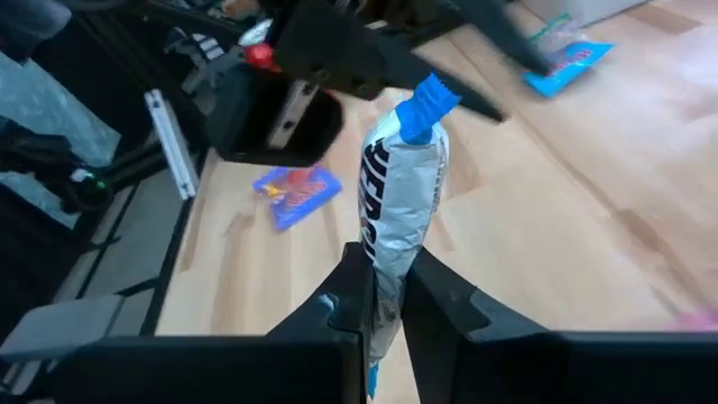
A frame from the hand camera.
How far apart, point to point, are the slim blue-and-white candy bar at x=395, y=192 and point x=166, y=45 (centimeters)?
51.1 centimetres
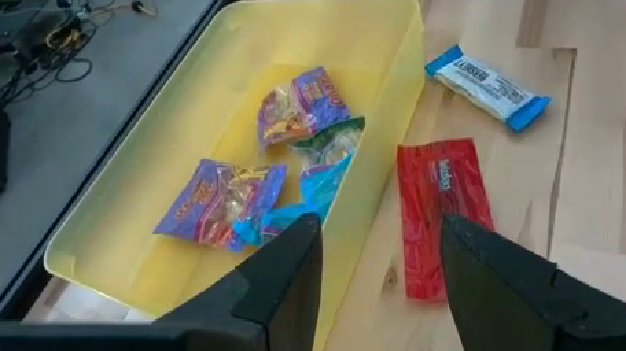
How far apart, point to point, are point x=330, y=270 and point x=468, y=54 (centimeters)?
20.9 centimetres
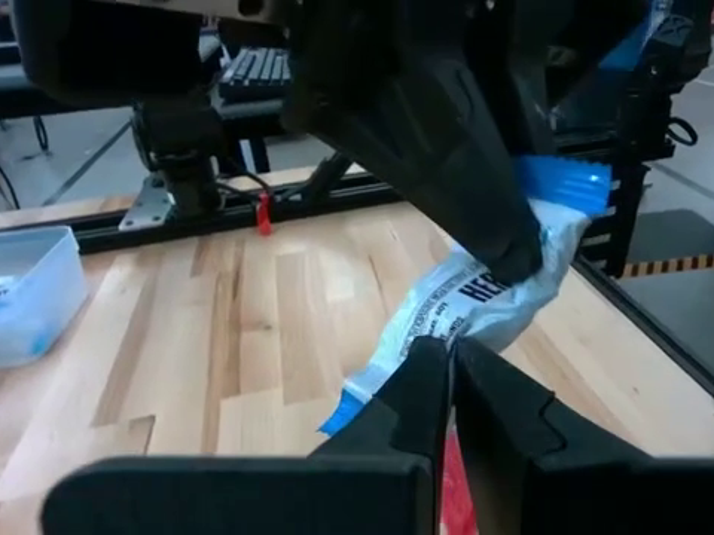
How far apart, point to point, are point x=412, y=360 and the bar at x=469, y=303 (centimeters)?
2.4 centimetres
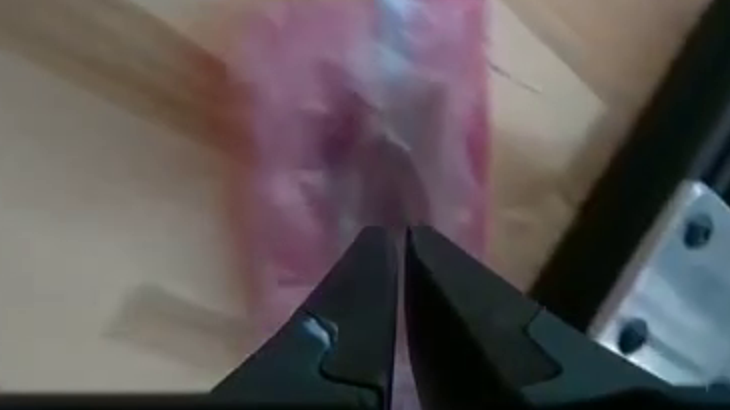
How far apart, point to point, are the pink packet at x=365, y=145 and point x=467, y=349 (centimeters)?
6.7 centimetres
